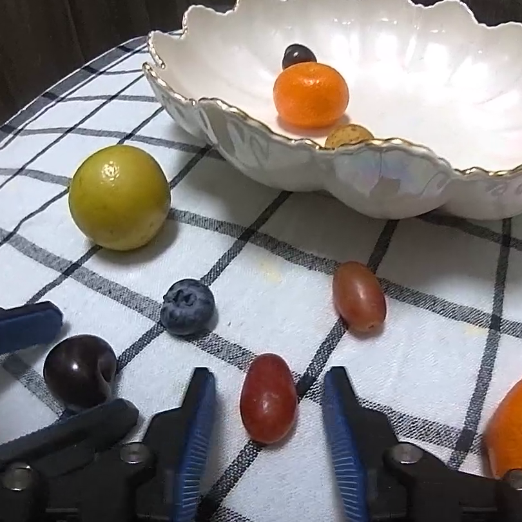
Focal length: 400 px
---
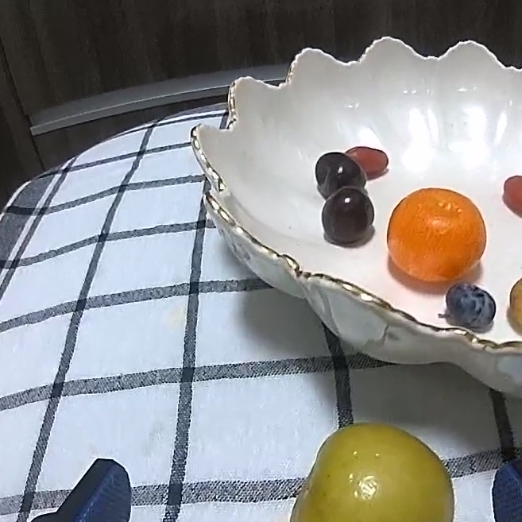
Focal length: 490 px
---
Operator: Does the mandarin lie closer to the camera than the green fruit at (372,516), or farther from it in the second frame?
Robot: farther
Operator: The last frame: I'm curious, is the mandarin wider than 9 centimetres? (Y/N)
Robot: N.
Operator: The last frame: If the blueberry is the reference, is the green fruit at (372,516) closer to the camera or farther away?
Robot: closer
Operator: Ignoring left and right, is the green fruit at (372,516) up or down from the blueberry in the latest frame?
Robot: down
